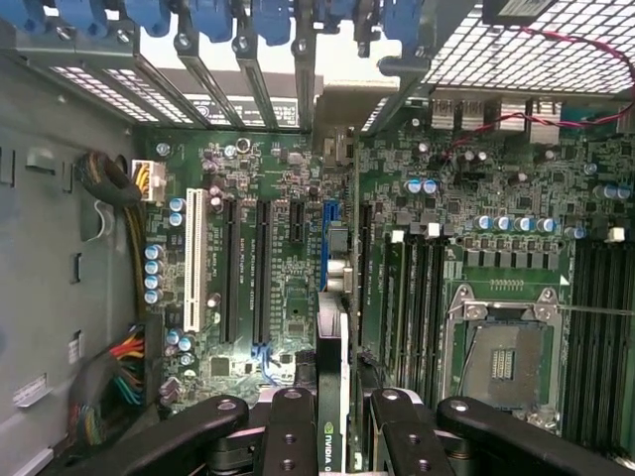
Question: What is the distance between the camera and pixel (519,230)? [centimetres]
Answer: 24.6

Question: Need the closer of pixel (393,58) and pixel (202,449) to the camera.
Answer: pixel (202,449)

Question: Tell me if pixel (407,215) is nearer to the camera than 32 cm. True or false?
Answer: True

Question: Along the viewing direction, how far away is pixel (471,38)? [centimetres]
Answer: 15.3

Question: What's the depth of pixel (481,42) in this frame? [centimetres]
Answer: 15.6

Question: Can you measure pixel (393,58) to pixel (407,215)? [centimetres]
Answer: 12.1

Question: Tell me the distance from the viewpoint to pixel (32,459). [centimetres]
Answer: 15.8

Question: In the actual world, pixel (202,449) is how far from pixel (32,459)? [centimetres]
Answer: 11.8

